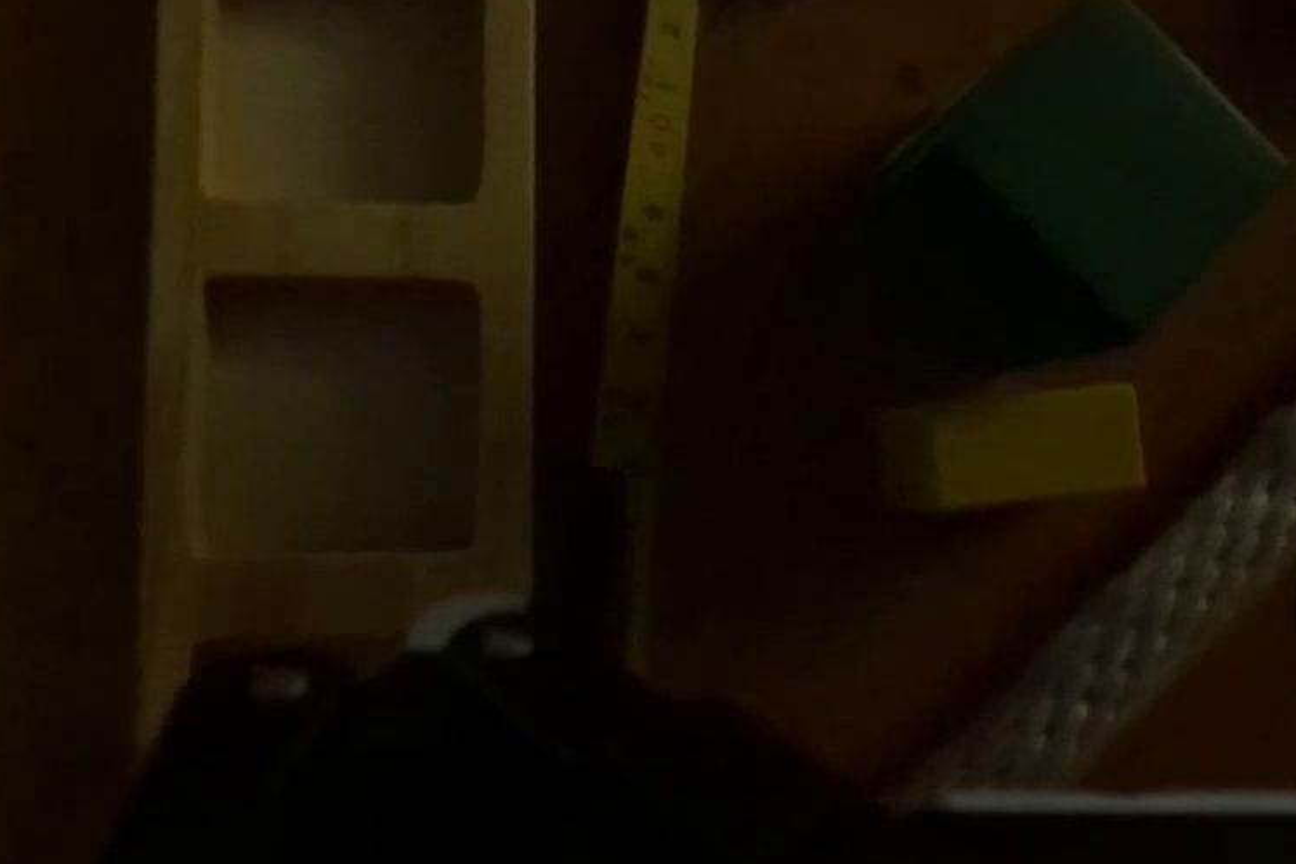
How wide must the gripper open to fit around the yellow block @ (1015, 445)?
16 mm
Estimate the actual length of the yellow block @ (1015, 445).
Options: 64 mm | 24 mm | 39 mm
39 mm
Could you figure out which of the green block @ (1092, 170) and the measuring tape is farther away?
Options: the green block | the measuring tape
the measuring tape
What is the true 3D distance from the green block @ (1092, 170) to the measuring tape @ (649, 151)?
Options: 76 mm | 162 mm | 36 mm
76 mm
